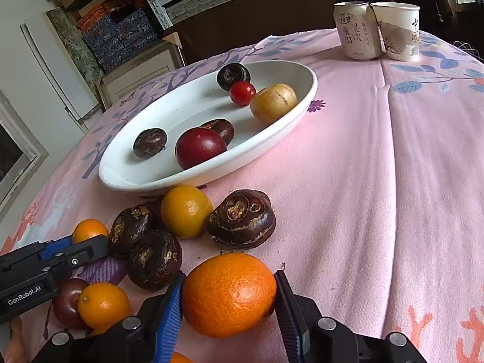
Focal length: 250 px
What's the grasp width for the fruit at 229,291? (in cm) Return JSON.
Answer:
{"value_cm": 4.1}
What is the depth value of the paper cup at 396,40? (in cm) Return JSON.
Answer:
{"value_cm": 21.1}
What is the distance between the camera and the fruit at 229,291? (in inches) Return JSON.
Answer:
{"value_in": 3.7}
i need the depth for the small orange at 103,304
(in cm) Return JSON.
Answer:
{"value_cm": 13.3}
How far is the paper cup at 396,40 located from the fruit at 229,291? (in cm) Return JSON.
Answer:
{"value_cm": 36.6}
